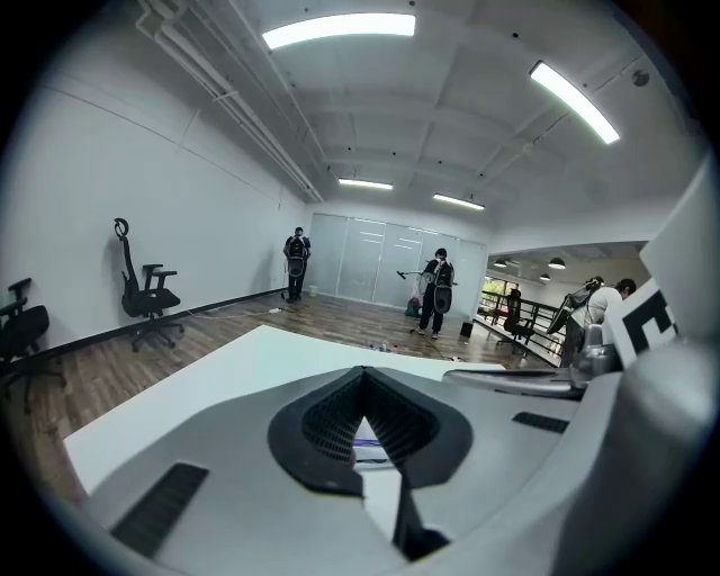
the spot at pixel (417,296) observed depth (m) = 4.443
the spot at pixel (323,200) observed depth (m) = 4.430
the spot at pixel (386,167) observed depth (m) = 3.349
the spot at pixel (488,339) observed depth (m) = 2.923
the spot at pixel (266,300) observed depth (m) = 3.051
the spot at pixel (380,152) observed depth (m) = 3.223
